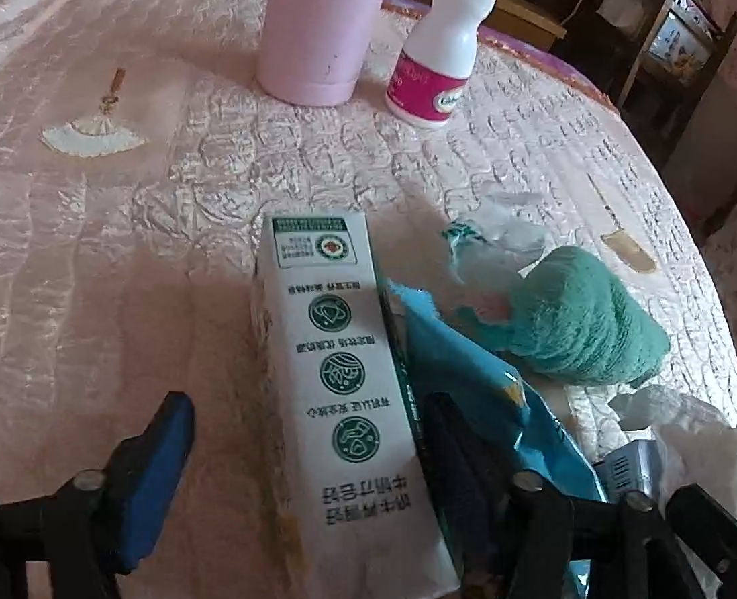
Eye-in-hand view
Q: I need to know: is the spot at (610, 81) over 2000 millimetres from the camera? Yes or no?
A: No
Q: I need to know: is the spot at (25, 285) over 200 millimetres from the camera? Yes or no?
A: No
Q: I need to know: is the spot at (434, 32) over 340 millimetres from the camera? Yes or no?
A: No
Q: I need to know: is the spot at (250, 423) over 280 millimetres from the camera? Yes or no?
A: No
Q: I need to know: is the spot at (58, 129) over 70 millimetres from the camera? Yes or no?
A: Yes
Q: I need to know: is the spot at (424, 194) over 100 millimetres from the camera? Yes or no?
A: Yes
